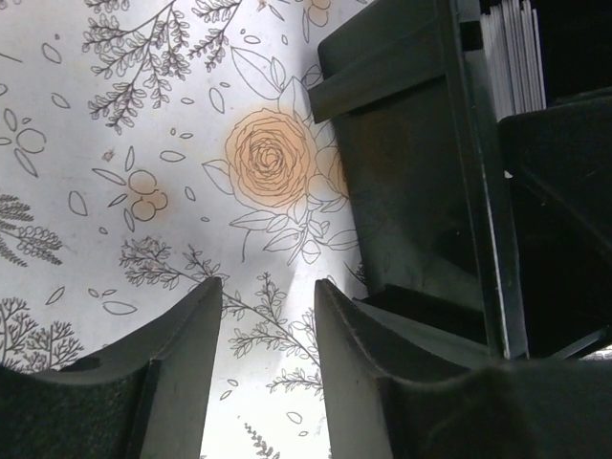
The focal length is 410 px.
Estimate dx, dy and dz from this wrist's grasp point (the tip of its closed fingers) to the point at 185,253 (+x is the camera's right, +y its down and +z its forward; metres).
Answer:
(-0.031, -0.011, 0.002)

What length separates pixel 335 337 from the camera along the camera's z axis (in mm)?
101

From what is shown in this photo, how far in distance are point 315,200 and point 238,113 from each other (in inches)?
1.86

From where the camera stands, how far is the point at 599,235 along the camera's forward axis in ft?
0.364

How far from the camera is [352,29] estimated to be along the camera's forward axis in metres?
0.145

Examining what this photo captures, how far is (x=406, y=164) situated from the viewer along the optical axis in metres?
0.138

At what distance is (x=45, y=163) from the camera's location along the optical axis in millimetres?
128

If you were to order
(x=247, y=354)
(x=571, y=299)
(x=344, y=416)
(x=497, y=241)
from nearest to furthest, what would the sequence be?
(x=344, y=416)
(x=497, y=241)
(x=247, y=354)
(x=571, y=299)

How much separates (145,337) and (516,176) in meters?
0.110

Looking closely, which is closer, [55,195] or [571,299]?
[55,195]

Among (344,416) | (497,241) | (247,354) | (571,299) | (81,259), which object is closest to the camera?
(344,416)

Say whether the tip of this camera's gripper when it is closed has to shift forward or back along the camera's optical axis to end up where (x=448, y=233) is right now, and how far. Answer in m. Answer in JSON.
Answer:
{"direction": "back", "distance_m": 0.020}

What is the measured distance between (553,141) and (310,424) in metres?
0.141

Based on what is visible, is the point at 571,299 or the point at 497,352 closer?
the point at 497,352

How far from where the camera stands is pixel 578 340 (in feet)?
0.624

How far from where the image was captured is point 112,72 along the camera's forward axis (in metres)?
0.136

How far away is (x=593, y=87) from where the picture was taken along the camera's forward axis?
17.6cm

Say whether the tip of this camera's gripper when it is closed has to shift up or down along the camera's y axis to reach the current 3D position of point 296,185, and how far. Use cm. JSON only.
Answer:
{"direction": "up", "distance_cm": 3.9}

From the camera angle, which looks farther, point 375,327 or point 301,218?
point 301,218

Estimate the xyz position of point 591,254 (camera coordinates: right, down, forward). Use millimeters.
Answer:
(130, 12, 197)

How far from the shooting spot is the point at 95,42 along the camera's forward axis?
133 millimetres

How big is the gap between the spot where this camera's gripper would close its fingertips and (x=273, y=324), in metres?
0.027

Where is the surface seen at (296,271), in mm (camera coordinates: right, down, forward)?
(-4, 17, 172)

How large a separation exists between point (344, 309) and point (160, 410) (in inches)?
2.21

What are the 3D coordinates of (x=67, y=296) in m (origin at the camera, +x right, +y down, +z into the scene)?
(-0.081, 0.023, 0.132)

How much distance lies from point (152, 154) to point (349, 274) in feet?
0.317

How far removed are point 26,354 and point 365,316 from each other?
0.111 meters
